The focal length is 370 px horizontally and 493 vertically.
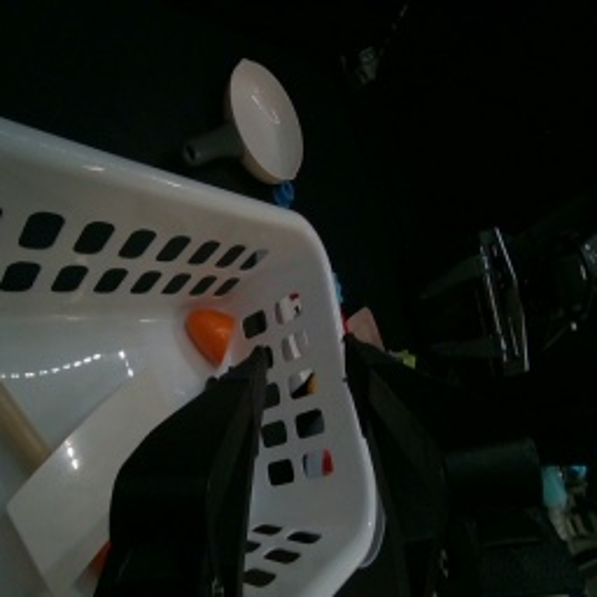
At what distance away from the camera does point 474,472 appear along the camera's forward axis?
71mm

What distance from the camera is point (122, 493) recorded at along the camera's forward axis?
0.228 feet

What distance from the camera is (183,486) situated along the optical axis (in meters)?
0.070
